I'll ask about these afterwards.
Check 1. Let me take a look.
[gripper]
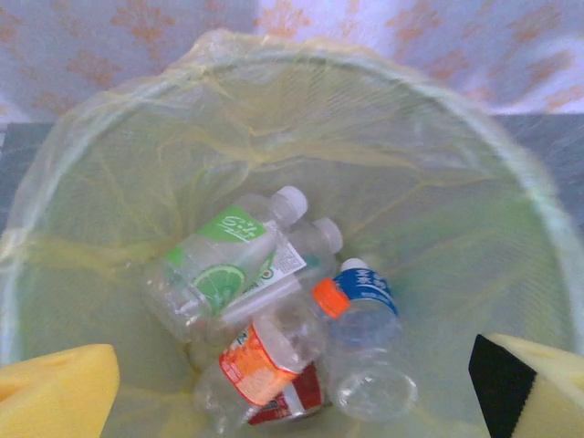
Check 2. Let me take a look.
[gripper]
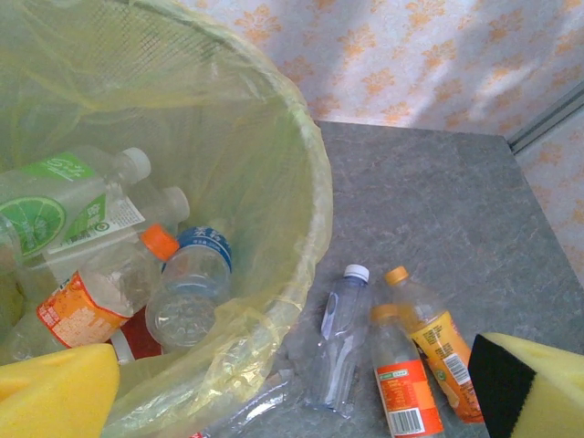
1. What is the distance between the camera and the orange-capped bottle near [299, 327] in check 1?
About 11 inches.
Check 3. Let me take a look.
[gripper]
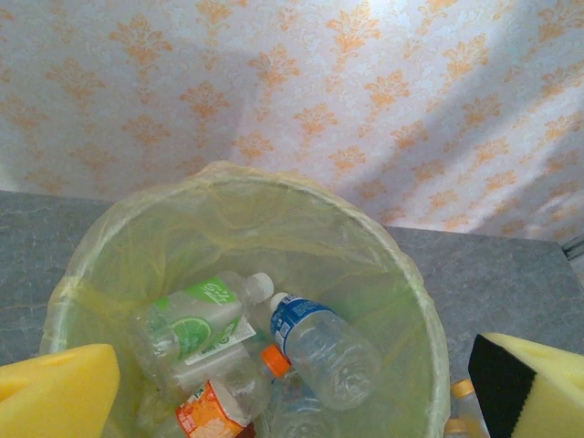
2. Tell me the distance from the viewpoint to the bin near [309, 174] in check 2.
About 8 inches from the camera.
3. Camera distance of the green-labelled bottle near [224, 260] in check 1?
The green-labelled bottle near [224, 260] in check 1 sits about 10 inches away.
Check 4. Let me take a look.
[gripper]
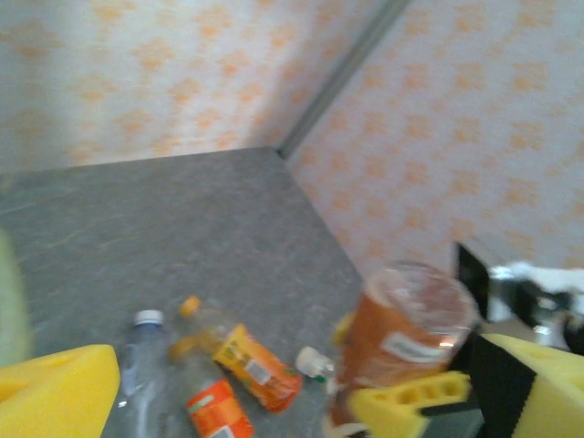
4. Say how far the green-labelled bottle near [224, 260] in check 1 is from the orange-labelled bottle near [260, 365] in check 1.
Roughly 4 inches.
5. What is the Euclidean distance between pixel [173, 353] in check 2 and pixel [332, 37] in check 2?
Roughly 17 inches.
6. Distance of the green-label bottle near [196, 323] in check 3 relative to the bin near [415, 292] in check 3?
About 8 inches.
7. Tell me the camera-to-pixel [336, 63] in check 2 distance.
About 21 inches from the camera.
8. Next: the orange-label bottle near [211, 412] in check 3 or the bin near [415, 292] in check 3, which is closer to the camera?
The closer one is the bin.
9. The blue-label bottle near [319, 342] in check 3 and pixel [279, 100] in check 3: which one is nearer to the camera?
the blue-label bottle near [319, 342] in check 3
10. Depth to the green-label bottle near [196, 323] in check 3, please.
13 inches from the camera.
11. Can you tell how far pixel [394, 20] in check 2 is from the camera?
It's roughly 19 inches from the lens.
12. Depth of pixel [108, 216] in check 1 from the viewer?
The camera is 8 inches from pixel [108, 216] in check 1.
